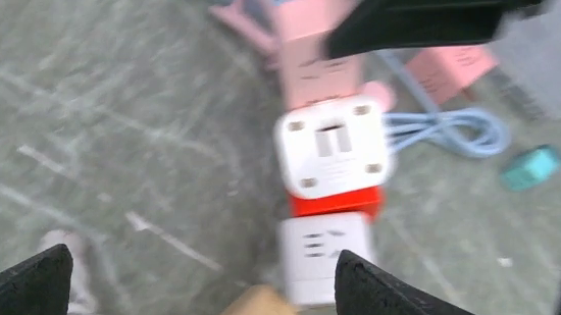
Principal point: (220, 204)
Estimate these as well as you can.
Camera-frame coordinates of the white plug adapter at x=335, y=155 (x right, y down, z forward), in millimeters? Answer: 70, -30, 270
